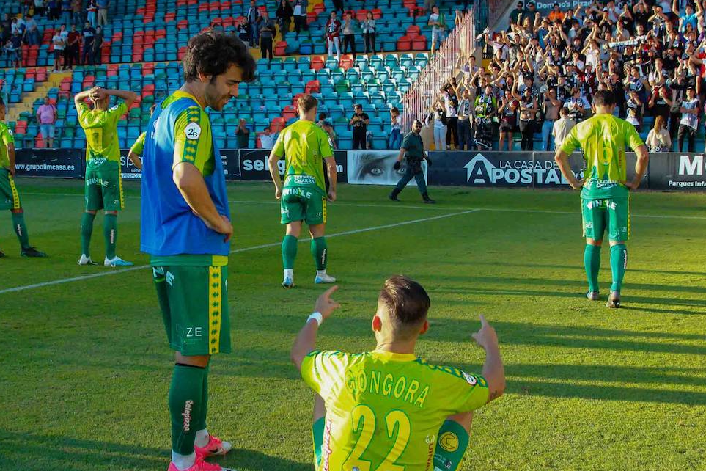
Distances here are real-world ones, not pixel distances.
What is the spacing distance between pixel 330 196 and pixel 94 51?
27.5 metres

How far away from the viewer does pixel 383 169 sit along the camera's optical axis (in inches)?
912

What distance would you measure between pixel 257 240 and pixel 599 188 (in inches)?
243

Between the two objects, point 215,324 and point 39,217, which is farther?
point 39,217

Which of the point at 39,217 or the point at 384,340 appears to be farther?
the point at 39,217

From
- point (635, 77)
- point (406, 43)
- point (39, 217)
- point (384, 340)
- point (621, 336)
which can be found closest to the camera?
point (384, 340)

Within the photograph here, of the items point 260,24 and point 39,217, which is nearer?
point 39,217

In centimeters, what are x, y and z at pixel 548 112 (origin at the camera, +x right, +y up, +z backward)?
(497, 313, -2306)

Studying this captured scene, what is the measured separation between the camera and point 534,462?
448 cm

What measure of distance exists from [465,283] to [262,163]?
15278 mm

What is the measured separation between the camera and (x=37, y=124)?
100ft

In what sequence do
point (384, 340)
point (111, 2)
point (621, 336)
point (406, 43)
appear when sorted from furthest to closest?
point (111, 2)
point (406, 43)
point (621, 336)
point (384, 340)

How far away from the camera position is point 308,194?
9569mm

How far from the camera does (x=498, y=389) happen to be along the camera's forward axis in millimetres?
3707

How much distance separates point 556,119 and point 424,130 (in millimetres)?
3735

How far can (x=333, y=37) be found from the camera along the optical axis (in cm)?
2987

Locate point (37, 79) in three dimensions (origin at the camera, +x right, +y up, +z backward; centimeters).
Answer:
(-1209, 596, -3399)

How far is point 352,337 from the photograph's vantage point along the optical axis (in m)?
7.05

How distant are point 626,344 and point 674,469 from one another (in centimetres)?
262

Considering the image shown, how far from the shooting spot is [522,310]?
823cm

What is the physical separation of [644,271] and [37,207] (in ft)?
41.2

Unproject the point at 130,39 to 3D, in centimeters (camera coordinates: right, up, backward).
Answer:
(-868, 763, -3481)

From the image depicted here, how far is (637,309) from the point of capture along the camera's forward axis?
326 inches
